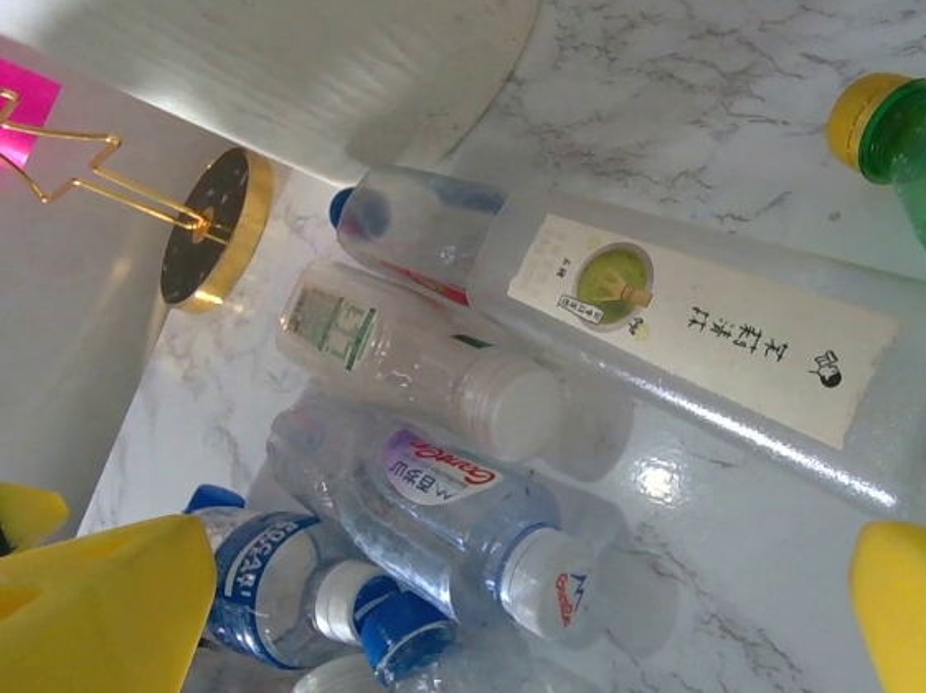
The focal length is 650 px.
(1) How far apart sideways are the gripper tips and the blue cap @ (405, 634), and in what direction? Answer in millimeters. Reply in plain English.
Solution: The lateral shift required before the jaws line up with the blue cap @ (405, 634) is 46 mm left.
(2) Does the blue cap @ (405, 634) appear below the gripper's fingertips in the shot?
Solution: Yes.
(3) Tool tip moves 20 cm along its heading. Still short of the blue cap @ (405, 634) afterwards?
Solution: no
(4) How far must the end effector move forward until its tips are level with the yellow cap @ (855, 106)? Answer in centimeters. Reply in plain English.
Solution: The remaining forward travel before the fingers are even with the yellow cap @ (855, 106) is 13.4 cm.
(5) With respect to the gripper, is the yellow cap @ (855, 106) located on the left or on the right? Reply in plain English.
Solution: For alignment with the yellow cap @ (855, 106), the direction of travel is right.
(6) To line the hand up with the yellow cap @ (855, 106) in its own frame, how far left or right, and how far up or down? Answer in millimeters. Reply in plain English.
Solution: In the gripper's frame, pointing the fingers straight at the yellow cap @ (855, 106) calls for a shift of 97 mm right and 44 mm up.
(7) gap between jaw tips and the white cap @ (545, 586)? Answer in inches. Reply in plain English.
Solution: The Euclidean distance from the gripper fingertips to the white cap @ (545, 586) is 4.8 in.
